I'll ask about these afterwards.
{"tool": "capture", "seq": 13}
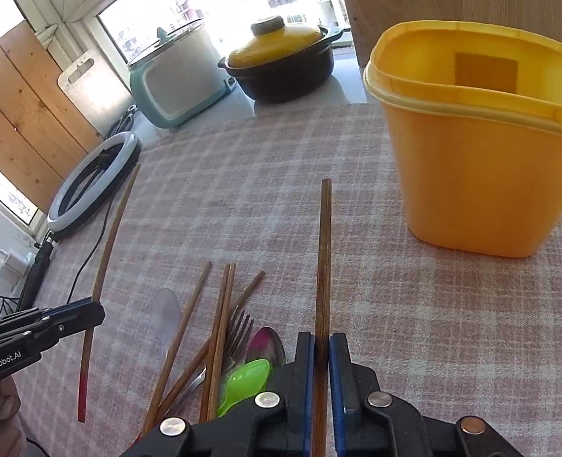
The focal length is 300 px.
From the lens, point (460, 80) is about 0.183m away.
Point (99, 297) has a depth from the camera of 0.210m.
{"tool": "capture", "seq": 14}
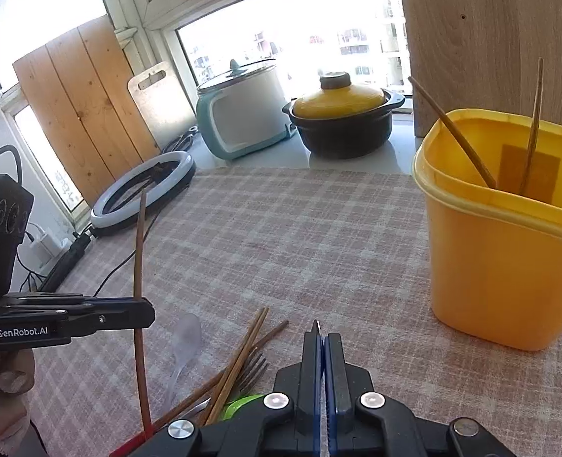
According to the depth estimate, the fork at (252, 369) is 0.235m from the camera.
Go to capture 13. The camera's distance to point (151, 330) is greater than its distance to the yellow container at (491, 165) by 0.147m.
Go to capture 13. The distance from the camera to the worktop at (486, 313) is 0.170m.
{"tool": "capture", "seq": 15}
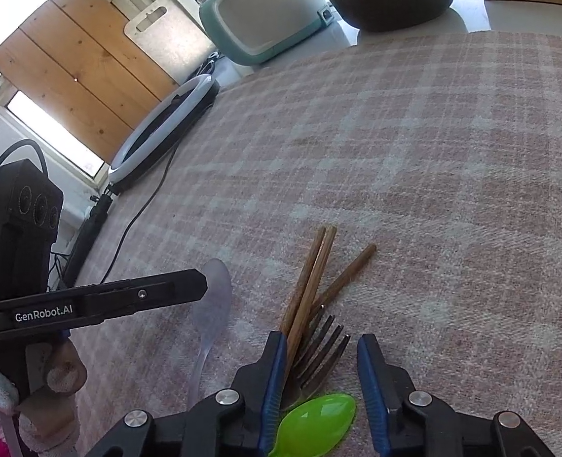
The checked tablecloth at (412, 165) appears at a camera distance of 0.158m.
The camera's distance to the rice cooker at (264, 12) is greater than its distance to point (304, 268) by 0.205m.
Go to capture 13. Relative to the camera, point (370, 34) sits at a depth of 0.386m.
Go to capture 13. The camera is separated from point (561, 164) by 0.097m.
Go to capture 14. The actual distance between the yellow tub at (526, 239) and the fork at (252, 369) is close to 0.221m.
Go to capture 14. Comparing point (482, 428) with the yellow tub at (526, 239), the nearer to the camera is point (482, 428).
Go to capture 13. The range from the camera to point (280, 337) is 0.220m.
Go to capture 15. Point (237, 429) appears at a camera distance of 0.065m.
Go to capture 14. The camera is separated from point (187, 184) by 0.555m.
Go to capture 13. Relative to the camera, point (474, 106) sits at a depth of 0.101m.
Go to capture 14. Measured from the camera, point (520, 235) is 0.110m away.
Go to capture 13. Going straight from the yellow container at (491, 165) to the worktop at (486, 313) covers 0.110m.
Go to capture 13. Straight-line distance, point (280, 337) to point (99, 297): 0.151m.
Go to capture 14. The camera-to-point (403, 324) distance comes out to 0.225m.
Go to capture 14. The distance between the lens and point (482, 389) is 0.160m.
